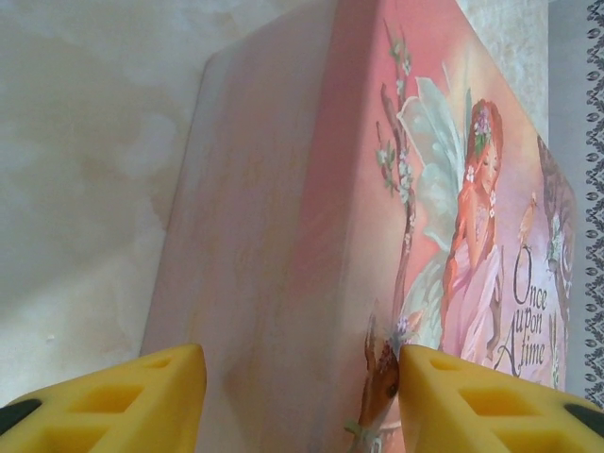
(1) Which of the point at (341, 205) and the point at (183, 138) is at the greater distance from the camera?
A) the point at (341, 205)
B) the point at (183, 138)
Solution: B) the point at (183, 138)
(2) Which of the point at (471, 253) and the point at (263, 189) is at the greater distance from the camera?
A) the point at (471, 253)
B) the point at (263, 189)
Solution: A) the point at (471, 253)
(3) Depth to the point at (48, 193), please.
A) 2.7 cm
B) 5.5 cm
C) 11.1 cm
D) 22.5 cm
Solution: C) 11.1 cm
